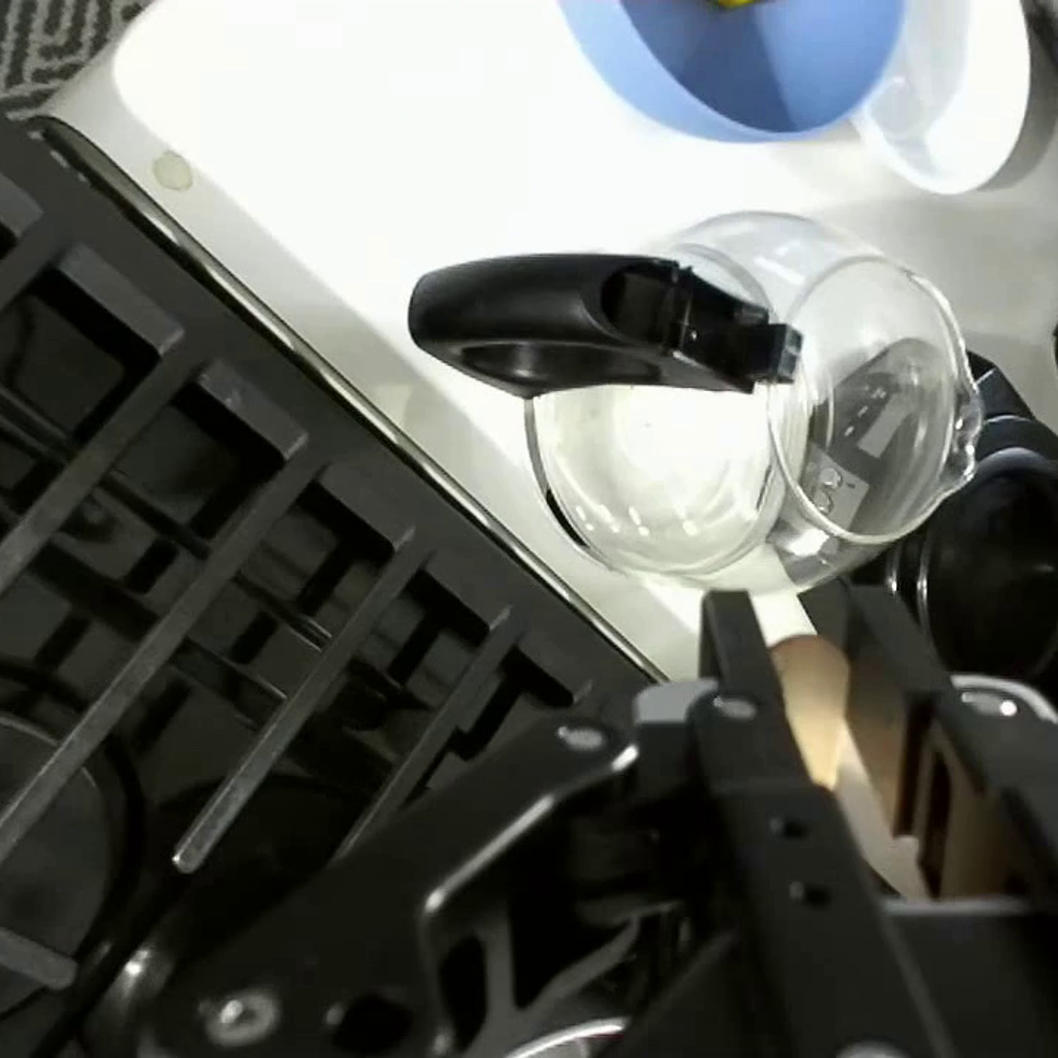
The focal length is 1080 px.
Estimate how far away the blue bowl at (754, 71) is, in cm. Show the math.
True size ~ 12.1 cm
Opposite edges: (598, 70), (883, 70)
Size in the image = 883 - 598 = 285 px
Depth = focal length * true size / size in the image = 1080 * 12.1 / 285 = 45.9 cm
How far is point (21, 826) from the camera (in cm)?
32.2
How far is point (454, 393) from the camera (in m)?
0.43
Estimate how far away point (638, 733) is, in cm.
13.0
